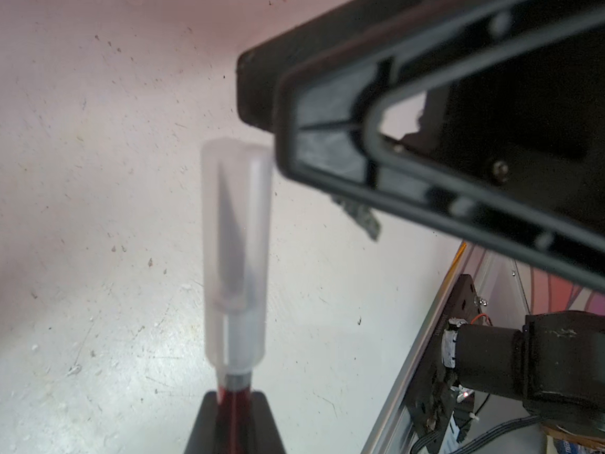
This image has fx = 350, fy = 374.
Which sits further from the lens, the surface at (20, 343) or the surface at (114, 280)? Reply in plain English.
Farther: the surface at (114, 280)
Could you estimate how far the surface at (446, 388) is from the camera? (in centimeters) Reply in plain English.
39.2 cm.
Give me the direct distance from the surface at (407, 416) to the surface at (20, 343). (in centimeters) Reply in plain English.
Close to 33.3 cm.
Checking: how far is the surface at (114, 153) from my camera right now? (in centimeters) Reply in plain English.
Close to 15.8 cm.
What is the true 3D distance from the surface at (478, 405) to the surface at (491, 377)? (in centimeters) Reply in plain English.
Around 13.3 cm, point to point.
What's the z-distance of the surface at (491, 377) from the camera? (in centimeters) Reply in plain English.
38.3 cm from the camera.
